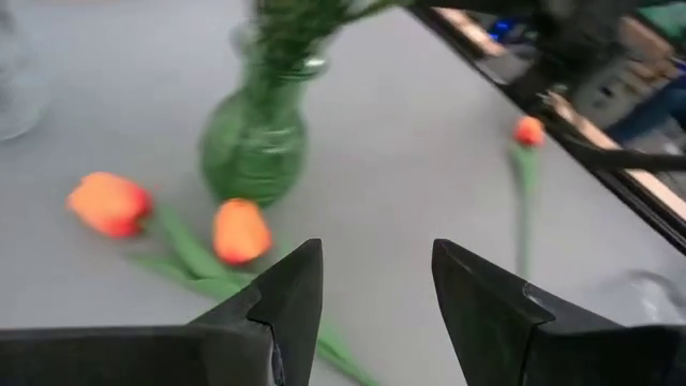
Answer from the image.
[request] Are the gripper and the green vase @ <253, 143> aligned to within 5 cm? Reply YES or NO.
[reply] NO
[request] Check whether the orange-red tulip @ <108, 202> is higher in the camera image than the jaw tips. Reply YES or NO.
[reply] YES
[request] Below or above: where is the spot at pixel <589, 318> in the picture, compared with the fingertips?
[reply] below
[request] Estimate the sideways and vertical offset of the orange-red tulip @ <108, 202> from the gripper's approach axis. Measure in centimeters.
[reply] left 15.9, down 2.1
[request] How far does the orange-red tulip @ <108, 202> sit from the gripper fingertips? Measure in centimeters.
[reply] 19.1
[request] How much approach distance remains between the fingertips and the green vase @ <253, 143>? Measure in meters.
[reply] 0.117
